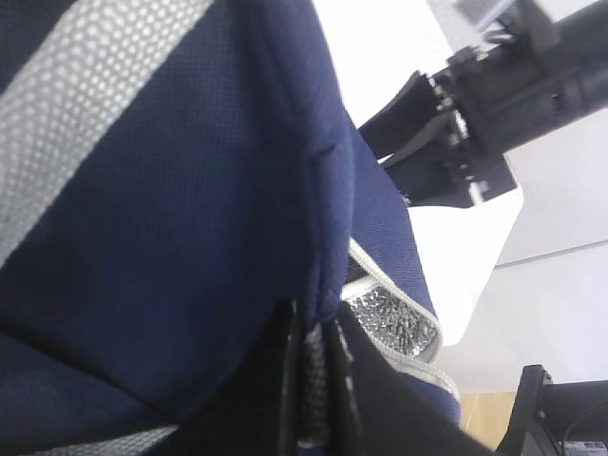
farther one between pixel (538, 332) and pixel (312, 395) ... pixel (538, 332)
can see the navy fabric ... Yes
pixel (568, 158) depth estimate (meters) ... 0.800
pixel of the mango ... Can't see any mango
